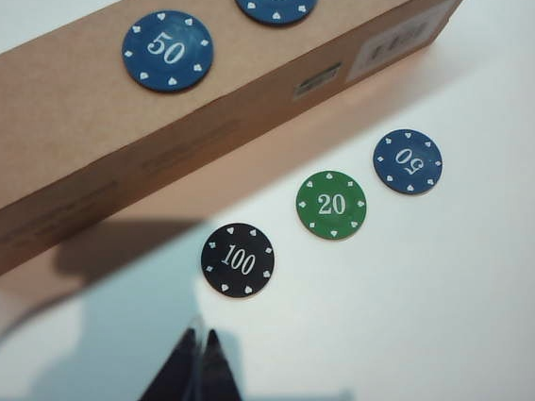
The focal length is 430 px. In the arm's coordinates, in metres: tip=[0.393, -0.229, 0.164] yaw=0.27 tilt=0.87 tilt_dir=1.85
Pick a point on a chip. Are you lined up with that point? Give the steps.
Chip: pixel (238, 258)
Spot straight below the gripper: (223, 343)
Offset right in the picture ≈ 0.006 m
Offset up in the picture ≈ 0.042 m
Picture right, in the arm's axes = (cos(yaw), sin(yaw)) = (cos(0.27), sin(0.27)) = (0.964, 0.267)
Picture up, in the arm's axes = (-sin(yaw), cos(yaw)) = (-0.267, 0.964)
Move = offset right * picture right + offset up * picture up = 0.006 * (0.964, 0.267) + 0.042 * (-0.267, 0.964) = (-0.005, 0.042) m
Target = tip + move = (0.393, -0.229) + (-0.005, 0.042) = (0.388, -0.187) m
Distance to move = sqrt((-0.005)^2 + 0.042^2) = 0.042 m
Lined up (within 0.02 m)? 0.042 >= 0.02, so no
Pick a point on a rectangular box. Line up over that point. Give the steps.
Rectangular box: pixel (73, 146)
Spot straight below the gripper: (223, 343)
Offset right in the picture ≈ -0.060 m
Offset up in the picture ≈ 0.073 m
Picture right, in the arm's axes = (cos(yaw), sin(yaw)) = (cos(0.27), sin(0.27)) = (0.964, 0.267)
Picture up, in the arm's axes = (-sin(yaw), cos(yaw)) = (-0.267, 0.964)
Move = offset right * picture right + offset up * picture up = -0.060 * (0.964, 0.267) + 0.073 * (-0.267, 0.964) = (-0.077, 0.054) m
Target = tip + move = (0.393, -0.229) + (-0.077, 0.054) = (0.316, -0.175) m
Distance to move = sqrt((-0.077)^2 + 0.054^2) = 0.094 m
Lined up to begin with (within 0.02 m)? 0.094 >= 0.02, so no
